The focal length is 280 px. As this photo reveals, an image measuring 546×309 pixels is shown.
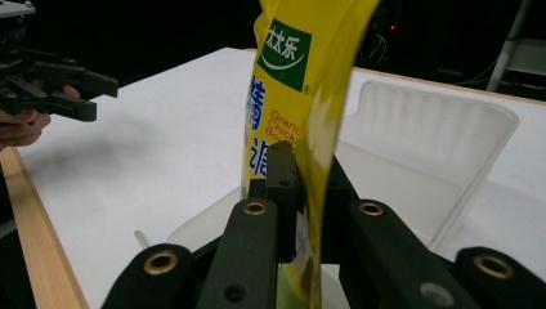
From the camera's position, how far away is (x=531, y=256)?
0.204 meters

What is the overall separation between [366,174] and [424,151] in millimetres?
56

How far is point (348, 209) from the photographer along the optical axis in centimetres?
7.4

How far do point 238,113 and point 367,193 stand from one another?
0.249m

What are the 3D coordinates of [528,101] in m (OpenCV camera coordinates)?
(0.334, -0.069, 0.363)

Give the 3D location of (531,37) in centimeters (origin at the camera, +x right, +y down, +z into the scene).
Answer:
(113.1, -50.9, 121.9)

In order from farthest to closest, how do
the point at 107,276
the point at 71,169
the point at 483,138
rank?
the point at 71,169 > the point at 107,276 > the point at 483,138

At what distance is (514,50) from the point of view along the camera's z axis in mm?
1269

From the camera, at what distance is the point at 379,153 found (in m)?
0.287

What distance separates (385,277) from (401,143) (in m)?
0.235

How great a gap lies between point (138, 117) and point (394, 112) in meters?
0.406

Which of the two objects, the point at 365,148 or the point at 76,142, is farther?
the point at 76,142

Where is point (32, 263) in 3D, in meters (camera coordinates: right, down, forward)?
(-0.227, 0.103, 0.263)

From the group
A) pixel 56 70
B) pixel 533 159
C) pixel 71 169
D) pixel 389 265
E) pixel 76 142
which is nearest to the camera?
pixel 389 265

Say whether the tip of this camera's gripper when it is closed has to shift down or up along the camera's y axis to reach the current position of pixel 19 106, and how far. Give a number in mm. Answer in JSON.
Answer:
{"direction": "up", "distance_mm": 53}

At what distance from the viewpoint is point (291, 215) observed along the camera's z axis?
78 mm

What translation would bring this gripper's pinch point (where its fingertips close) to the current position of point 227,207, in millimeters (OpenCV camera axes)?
(-45, 37, 113)

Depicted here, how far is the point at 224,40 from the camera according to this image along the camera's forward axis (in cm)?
143.0

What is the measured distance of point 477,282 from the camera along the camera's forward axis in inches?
2.06

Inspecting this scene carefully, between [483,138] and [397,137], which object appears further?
[397,137]

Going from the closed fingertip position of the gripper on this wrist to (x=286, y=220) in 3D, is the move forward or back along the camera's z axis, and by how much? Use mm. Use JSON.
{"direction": "back", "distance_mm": 34}

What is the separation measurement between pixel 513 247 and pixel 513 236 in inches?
0.47

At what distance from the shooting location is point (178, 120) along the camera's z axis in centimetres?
44.8

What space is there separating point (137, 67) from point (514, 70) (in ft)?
5.607

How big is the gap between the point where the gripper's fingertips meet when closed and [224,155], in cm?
25.2

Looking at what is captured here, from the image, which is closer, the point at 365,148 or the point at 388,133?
the point at 388,133

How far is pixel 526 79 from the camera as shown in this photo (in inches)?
54.17
